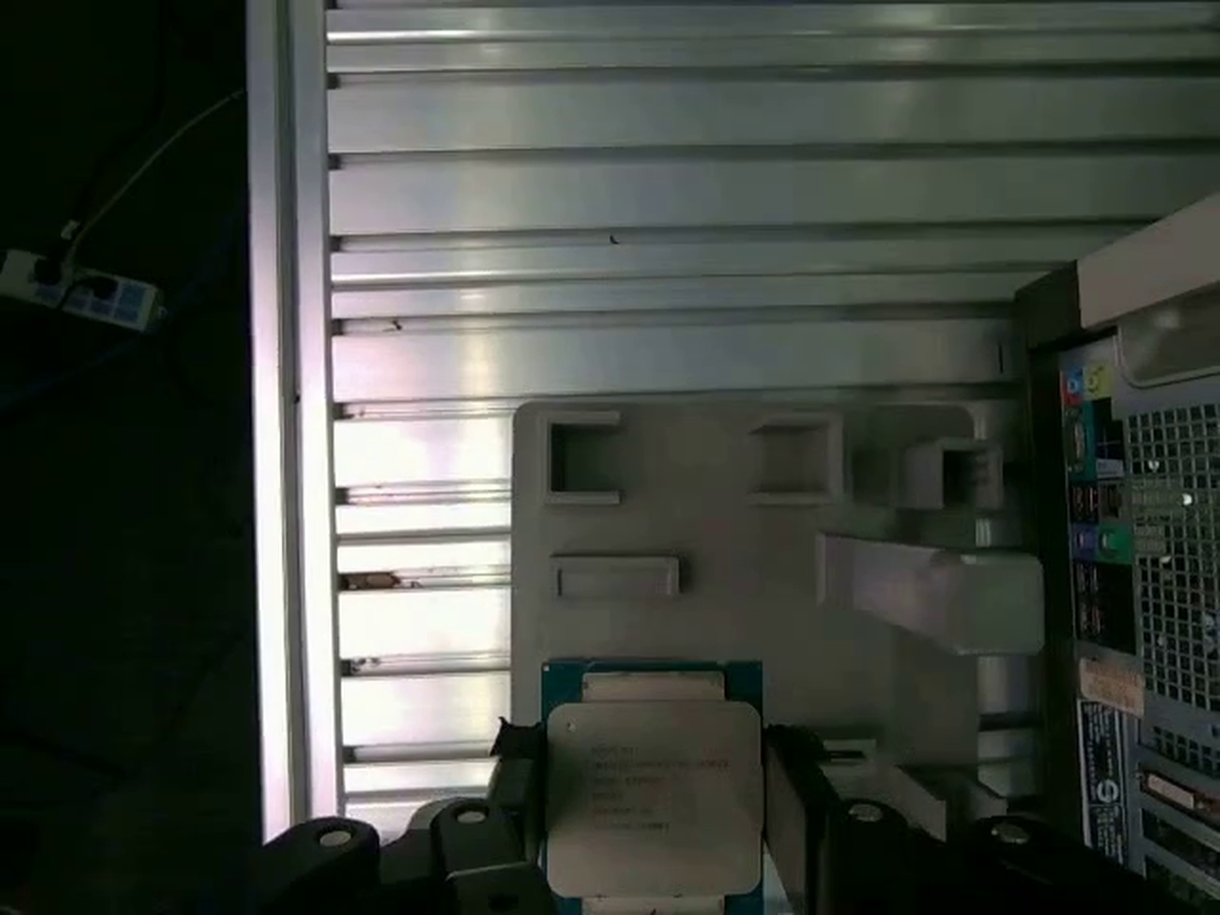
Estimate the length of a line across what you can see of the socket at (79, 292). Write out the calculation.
Physical size ≈ 7.2 cm
Endpoints: (74, 315), (86, 269)
Size in the image = √((86 − 74)² + (315 − 269)²) = 48 px
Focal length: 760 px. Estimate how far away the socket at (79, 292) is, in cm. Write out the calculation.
Depth = focal length × physical size / size in the image = 760 × 7.2 / 48 = 114.0 cm
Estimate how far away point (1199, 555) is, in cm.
27.0
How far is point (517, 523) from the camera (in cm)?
34.6
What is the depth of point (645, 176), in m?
0.360
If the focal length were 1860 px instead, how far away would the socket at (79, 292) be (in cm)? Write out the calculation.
Depth = focal length × physical size / size in the image = 1860 × 7.2 / 48 = 279.0 cm
